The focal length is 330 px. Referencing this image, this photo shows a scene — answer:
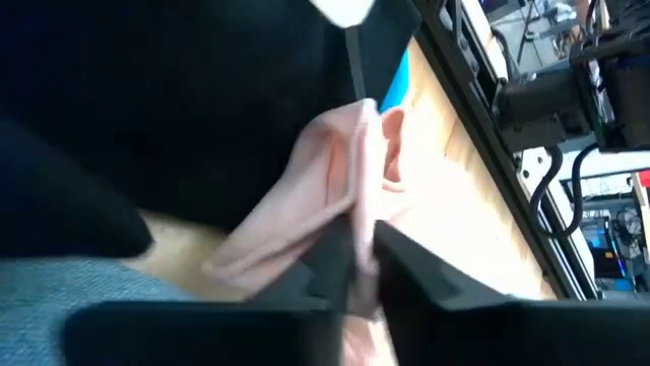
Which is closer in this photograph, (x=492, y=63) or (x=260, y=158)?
(x=260, y=158)

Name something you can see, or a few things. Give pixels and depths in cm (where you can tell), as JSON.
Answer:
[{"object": "pale pink garment", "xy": [358, 162]}, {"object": "black garment", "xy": [183, 102], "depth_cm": 10.4}]

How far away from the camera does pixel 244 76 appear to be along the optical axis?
0.380 ft

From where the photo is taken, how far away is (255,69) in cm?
11.8

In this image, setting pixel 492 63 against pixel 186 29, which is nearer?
pixel 186 29

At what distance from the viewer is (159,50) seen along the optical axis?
99 mm

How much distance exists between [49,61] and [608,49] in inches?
12.64

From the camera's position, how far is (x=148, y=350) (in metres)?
0.036

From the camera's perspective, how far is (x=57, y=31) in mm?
87

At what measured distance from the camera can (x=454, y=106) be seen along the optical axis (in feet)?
0.850

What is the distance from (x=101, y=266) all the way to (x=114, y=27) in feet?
0.219

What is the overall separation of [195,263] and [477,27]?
316mm

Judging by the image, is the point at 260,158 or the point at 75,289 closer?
the point at 75,289

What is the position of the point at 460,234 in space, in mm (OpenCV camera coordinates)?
(104, 38, 246)

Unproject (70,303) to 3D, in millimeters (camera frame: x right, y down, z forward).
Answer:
(-64, 30, 83)

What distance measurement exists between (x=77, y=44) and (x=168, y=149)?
36 millimetres

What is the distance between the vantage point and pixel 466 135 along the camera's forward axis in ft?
0.885

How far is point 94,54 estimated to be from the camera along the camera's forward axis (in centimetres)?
9.1
